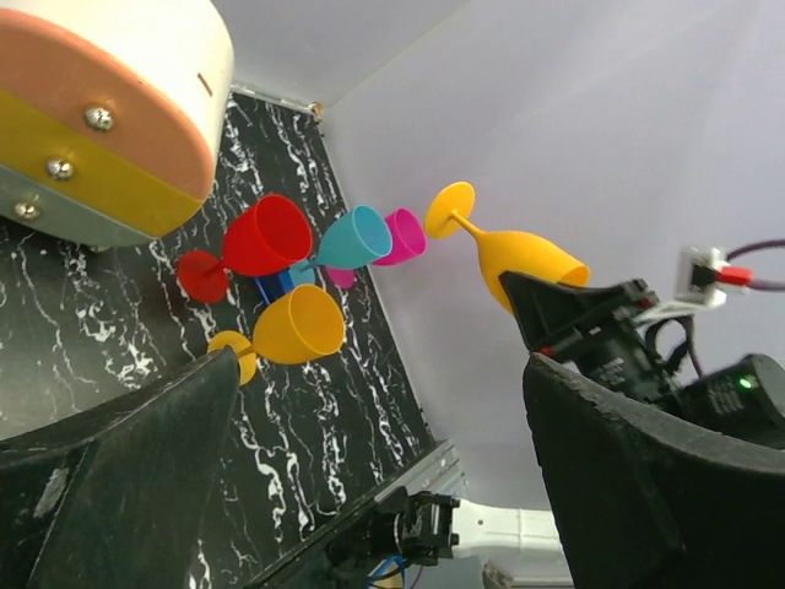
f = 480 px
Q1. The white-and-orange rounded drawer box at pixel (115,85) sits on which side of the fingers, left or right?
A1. Left, I think.

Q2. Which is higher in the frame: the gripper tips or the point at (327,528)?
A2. The gripper tips are higher in the frame.

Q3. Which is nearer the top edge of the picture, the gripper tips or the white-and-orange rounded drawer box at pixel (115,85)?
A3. The white-and-orange rounded drawer box at pixel (115,85) is closer to the top edge than the gripper tips.

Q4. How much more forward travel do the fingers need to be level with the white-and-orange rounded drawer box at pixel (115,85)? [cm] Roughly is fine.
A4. Estimated 26 centimeters.

